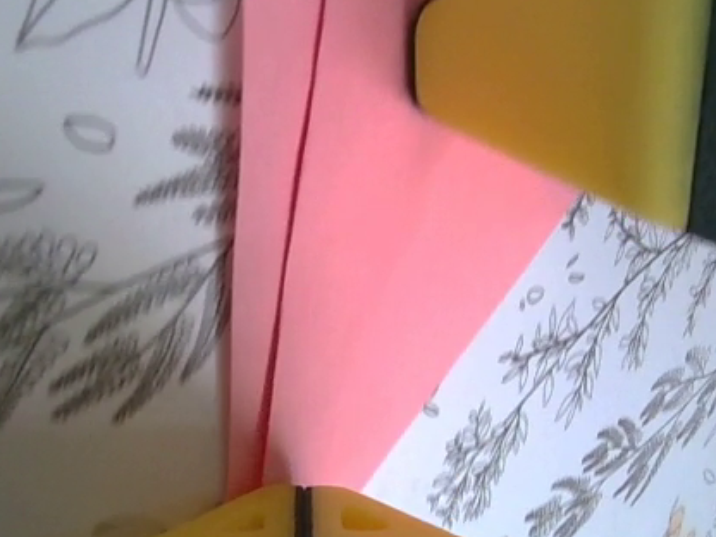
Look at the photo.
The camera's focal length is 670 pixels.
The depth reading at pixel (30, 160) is 0.064m.
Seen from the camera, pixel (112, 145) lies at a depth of 0.069m.
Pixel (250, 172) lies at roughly 0.081m from the camera.
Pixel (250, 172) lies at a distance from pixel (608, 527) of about 0.152m.
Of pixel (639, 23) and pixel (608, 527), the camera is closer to pixel (639, 23).
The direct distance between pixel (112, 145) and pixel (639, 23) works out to 0.055m.
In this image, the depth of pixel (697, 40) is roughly 0.067m.
